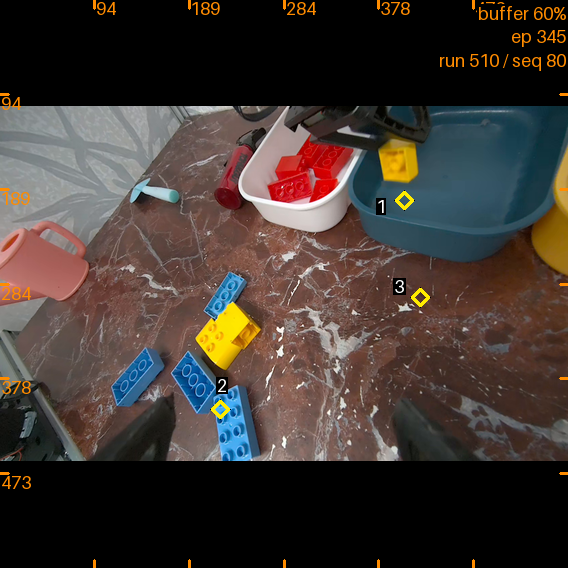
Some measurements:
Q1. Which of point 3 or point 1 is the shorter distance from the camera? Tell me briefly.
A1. Closer: point 3

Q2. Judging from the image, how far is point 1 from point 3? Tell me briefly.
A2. ~0.122 meters

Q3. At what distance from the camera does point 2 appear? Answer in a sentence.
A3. The depth is 0.245 meters.

